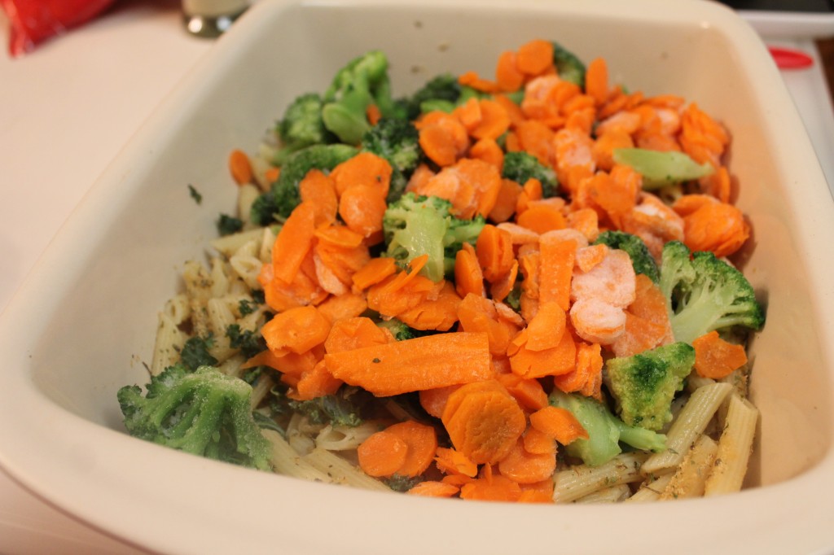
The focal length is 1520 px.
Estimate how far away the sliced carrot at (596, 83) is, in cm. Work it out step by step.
Endpoints: (597, 57), (597, 104)
True span ~ 2.1 cm
Apparent span = 104 - 57 = 47 px
Depth = focal length * true span / apparent span = 1520 * 2.1 / 47 = 67.9 cm
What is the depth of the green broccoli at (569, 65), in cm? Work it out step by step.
Endpoints: (554, 43), (582, 88)
True span ~ 2.4 cm
Apparent span = sqrt((582 - 554)**2 + (88 - 43)**2) = 53 px
Depth = focal length * true span / apparent span = 1520 * 2.4 / 53 = 68.8 cm
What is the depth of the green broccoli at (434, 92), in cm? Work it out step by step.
Endpoints: (404, 107), (459, 85)
True span ~ 2.7 cm
Apparent span = sqrt((459 - 404)**2 + (107 - 85)**2) = 59 px
Depth = focal length * true span / apparent span = 1520 * 2.7 / 59 = 69.6 cm
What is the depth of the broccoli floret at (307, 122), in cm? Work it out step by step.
Endpoints: (278, 154), (331, 135)
True span ~ 2.5 cm
Apparent span = sqrt((331 - 278)**2 + (154 - 135)**2) = 56 px
Depth = focal length * true span / apparent span = 1520 * 2.5 / 56 = 67.9 cm
